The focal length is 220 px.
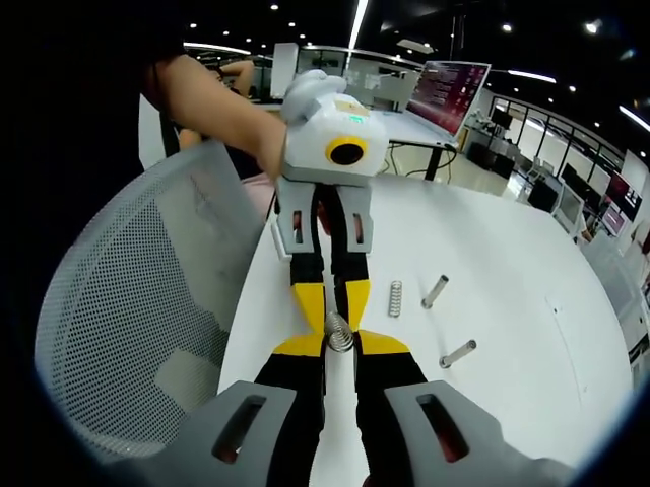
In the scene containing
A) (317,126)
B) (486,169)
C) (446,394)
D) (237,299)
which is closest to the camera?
(446,394)

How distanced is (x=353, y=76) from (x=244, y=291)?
6.070m

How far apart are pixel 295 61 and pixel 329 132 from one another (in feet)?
19.680

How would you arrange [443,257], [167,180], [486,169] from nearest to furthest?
[167,180], [443,257], [486,169]

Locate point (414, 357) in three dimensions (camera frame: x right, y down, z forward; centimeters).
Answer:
(9.4, 13.6, 21.0)

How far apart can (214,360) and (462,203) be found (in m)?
0.649

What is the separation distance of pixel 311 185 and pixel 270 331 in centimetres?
16.5

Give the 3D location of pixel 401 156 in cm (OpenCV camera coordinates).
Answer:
(109.5, -134.2, 318.6)

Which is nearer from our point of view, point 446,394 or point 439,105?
point 446,394

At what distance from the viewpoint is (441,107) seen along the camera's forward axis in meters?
0.455

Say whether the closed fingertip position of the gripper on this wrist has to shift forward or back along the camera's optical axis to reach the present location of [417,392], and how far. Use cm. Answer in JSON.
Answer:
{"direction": "back", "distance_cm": 7.4}

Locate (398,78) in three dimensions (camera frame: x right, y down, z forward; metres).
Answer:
(1.706, -4.248, 4.326)

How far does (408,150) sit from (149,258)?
4.117 m

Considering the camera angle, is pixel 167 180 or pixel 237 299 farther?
pixel 237 299

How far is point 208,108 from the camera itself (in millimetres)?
191

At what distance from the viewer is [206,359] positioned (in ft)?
0.617

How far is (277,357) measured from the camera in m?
0.081

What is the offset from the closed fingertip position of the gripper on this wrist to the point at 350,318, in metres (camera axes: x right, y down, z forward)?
(0.009, -0.002, 0.031)

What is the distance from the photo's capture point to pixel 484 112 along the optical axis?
13.618 ft

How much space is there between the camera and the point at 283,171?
159 mm

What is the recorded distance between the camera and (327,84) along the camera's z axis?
12.3 cm

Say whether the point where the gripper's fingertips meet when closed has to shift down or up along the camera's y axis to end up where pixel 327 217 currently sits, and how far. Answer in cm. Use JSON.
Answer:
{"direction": "up", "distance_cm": 8.2}

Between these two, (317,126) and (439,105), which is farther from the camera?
(439,105)

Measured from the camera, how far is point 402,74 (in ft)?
13.897

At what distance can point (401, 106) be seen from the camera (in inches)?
188.14

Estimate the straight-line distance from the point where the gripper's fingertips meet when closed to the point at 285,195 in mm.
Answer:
111

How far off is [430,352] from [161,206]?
0.351 m
